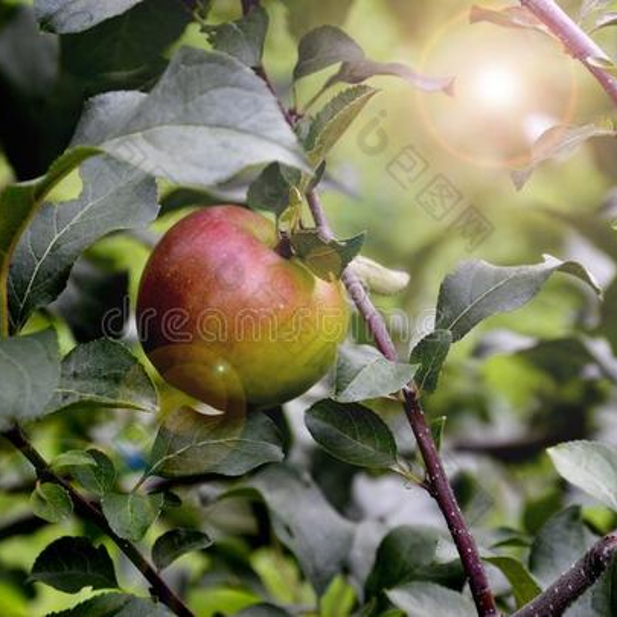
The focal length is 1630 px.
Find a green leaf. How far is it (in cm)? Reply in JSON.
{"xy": [197, 121], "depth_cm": 45.5}
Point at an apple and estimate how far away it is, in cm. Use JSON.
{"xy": [236, 313], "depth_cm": 55.9}
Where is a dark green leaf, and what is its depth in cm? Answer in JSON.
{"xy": [494, 291], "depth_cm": 54.4}
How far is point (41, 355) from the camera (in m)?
0.457
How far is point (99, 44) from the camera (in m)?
0.667
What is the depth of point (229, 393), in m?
0.569
